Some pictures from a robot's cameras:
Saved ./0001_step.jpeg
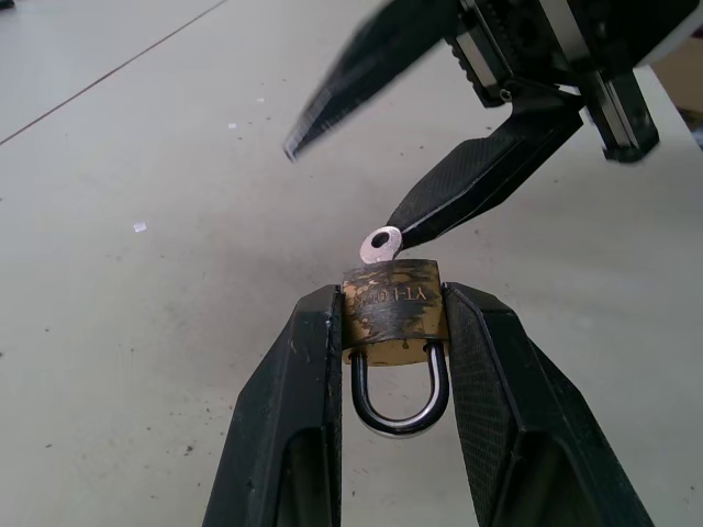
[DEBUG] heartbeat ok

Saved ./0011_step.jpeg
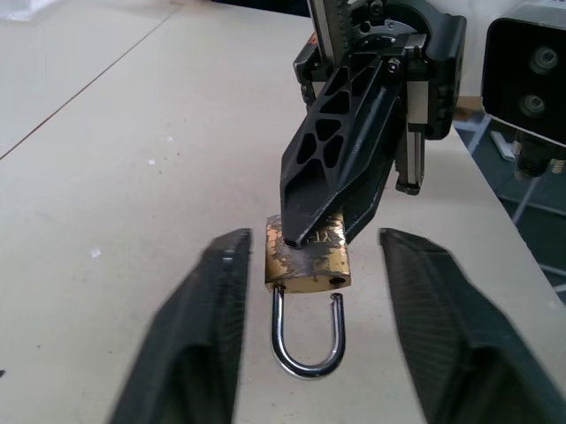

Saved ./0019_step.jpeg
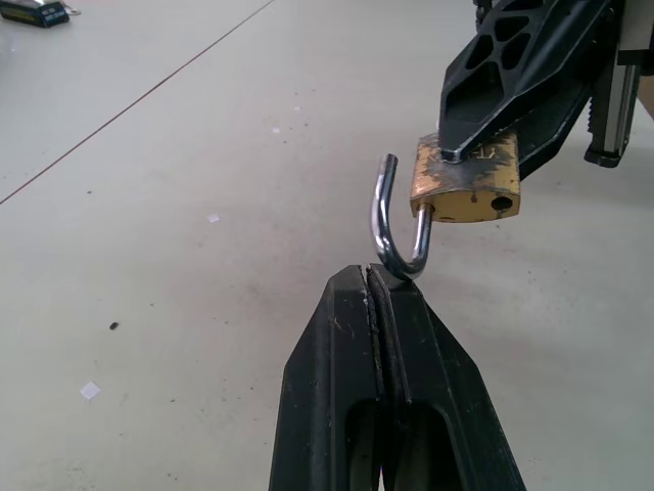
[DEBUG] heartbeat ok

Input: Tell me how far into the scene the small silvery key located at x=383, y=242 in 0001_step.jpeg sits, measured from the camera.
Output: 114 mm
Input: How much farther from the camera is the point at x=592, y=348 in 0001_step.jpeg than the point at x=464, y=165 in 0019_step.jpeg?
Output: 67 mm
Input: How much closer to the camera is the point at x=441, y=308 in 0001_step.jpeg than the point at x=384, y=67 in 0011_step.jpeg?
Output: 26 mm
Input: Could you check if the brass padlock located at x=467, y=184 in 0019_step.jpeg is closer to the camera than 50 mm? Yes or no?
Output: no
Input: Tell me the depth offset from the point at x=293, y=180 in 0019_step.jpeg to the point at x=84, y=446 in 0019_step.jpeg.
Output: -108 mm
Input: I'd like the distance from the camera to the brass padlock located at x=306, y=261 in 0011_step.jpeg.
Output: 93 mm
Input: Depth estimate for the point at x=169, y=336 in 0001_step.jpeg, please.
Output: 151 mm
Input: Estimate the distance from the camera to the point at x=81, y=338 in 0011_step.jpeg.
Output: 161 mm
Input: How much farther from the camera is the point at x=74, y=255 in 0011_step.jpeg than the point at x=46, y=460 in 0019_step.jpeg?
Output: 75 mm
